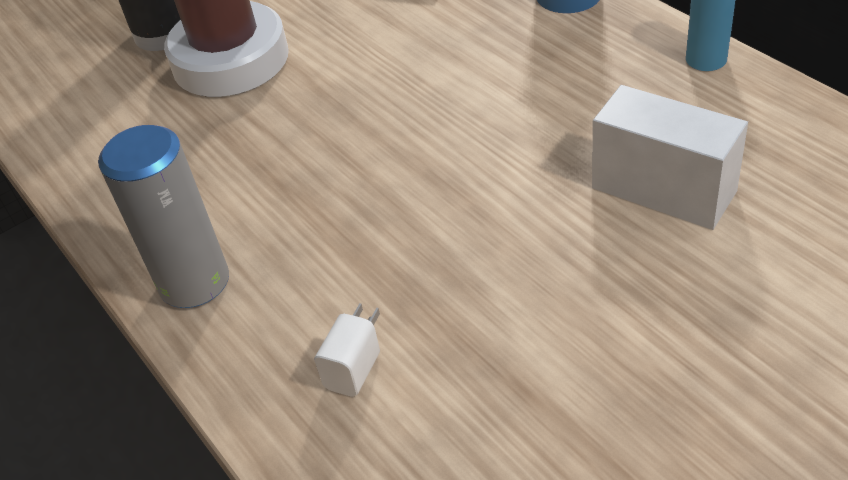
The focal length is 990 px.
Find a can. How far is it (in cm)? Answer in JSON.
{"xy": [165, 214], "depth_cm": 64.5}
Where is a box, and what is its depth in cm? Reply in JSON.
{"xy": [667, 155], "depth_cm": 68.5}
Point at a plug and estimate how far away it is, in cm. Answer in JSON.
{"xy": [348, 353], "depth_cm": 62.3}
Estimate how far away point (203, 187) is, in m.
0.80
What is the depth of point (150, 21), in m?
0.92
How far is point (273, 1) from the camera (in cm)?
98.4
